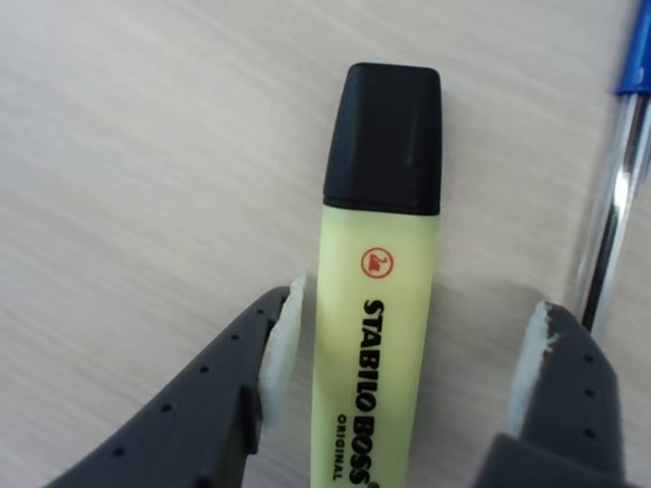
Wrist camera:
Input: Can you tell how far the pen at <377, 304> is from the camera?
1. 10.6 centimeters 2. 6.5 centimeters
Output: 1
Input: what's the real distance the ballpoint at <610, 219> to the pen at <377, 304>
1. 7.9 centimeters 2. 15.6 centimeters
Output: 1
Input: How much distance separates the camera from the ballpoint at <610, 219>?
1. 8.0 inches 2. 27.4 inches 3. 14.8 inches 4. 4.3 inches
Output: 4
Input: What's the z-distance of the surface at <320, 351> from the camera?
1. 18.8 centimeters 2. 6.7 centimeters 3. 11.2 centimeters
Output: 3
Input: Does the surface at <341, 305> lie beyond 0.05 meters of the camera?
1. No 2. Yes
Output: 2
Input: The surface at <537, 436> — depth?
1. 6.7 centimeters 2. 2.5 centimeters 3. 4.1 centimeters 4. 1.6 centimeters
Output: 1
